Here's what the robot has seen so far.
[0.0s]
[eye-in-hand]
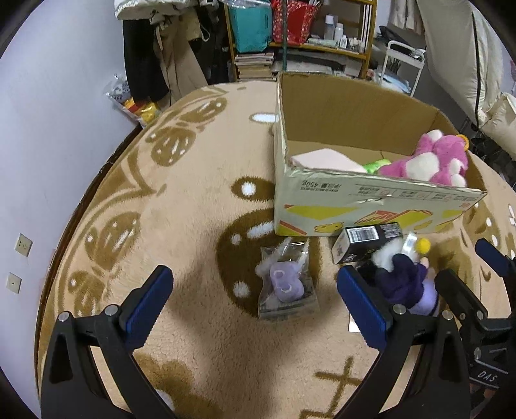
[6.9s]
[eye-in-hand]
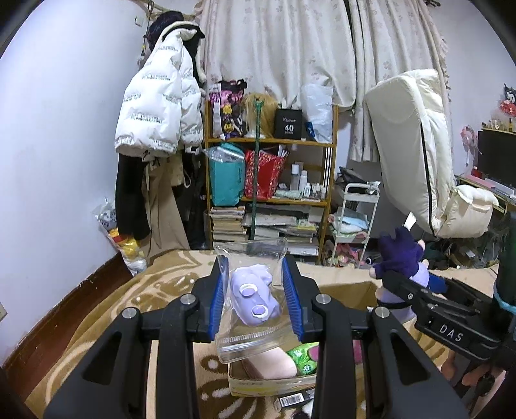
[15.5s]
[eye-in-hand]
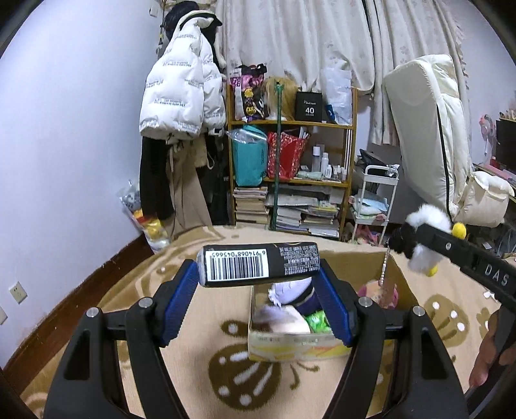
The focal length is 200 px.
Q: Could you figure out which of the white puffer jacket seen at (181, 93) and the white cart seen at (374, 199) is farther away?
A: The white cart lies farther out.
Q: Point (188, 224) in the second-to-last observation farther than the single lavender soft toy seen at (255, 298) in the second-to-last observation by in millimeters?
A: About 1064 mm.
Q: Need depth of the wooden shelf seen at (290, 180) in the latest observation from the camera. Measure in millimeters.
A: About 1077 mm from the camera.
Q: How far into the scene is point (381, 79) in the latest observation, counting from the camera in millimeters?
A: I'd say 820 mm.
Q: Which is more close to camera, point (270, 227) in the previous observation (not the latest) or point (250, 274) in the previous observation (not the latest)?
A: The closer one is point (250, 274) in the previous observation (not the latest).
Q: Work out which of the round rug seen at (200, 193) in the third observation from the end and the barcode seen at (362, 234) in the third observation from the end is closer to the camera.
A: The barcode is nearer.
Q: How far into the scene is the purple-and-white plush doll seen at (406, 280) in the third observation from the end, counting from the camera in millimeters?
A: That's 122 mm.
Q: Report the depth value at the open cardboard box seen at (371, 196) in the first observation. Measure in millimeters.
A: Around 125 mm.
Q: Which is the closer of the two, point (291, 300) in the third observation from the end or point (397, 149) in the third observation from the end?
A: I'd say point (291, 300) in the third observation from the end.
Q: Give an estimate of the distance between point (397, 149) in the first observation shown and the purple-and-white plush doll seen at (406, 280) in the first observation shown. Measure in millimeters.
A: Approximately 225 mm.
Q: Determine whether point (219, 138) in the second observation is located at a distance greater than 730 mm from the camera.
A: Yes.
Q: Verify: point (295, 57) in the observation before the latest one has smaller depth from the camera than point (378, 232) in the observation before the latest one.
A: Yes.
